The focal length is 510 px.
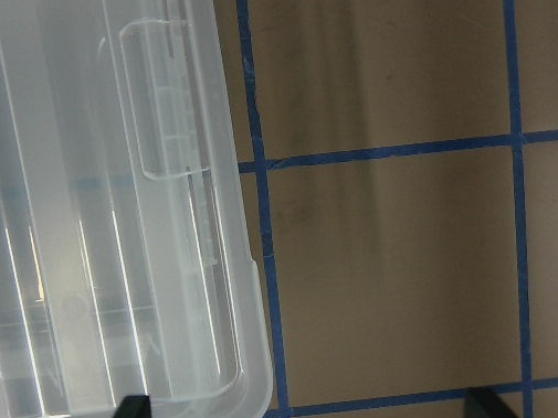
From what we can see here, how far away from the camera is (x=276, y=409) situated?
49.1 cm

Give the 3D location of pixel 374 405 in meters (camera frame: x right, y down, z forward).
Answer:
(0.092, 0.191, 0.495)

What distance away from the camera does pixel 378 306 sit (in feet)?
1.59

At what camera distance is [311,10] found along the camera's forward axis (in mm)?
456

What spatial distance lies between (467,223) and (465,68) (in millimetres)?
142

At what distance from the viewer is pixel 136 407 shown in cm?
13.4

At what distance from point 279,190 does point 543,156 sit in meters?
0.25

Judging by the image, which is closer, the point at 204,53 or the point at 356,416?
the point at 204,53

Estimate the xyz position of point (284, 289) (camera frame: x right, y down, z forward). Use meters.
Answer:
(0.005, 0.076, 0.480)

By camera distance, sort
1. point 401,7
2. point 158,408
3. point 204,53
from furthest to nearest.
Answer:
point 401,7 → point 158,408 → point 204,53

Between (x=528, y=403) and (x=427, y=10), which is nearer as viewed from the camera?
(x=427, y=10)

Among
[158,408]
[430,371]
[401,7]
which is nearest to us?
[158,408]

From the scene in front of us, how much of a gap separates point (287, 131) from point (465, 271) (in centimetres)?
21.4

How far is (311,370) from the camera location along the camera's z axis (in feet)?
1.60

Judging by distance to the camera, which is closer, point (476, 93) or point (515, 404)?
point (476, 93)

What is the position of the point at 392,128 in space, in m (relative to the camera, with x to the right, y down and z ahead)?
(0.104, -0.074, 0.470)

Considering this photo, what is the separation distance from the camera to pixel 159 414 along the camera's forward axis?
35.5cm

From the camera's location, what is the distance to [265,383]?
1.057 ft

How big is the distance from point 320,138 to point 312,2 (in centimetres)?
12.0

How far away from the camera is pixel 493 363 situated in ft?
1.63

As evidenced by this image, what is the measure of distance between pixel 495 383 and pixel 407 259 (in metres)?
0.15

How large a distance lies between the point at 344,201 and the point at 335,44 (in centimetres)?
14.1

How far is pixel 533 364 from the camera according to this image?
1.633ft
